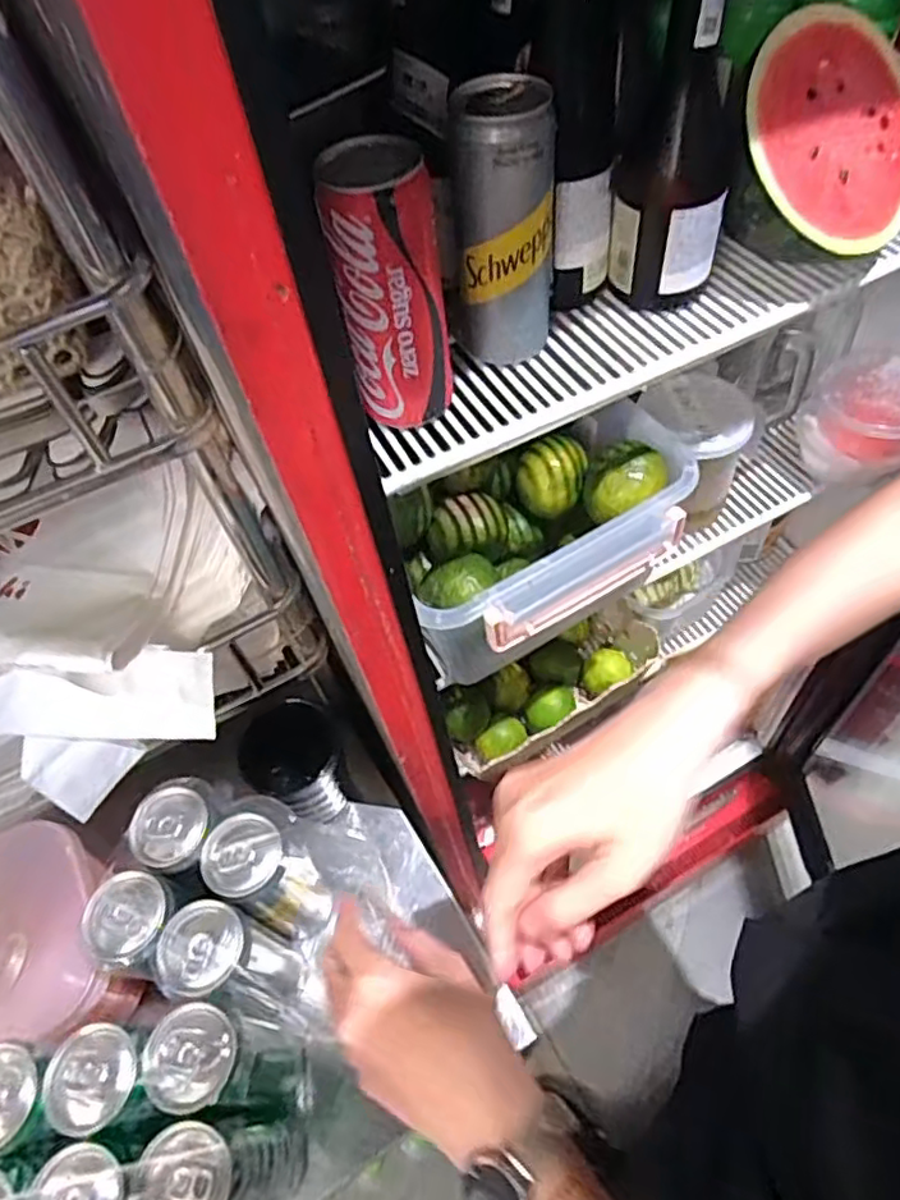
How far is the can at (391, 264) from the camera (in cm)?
40.2
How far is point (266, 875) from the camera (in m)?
0.507
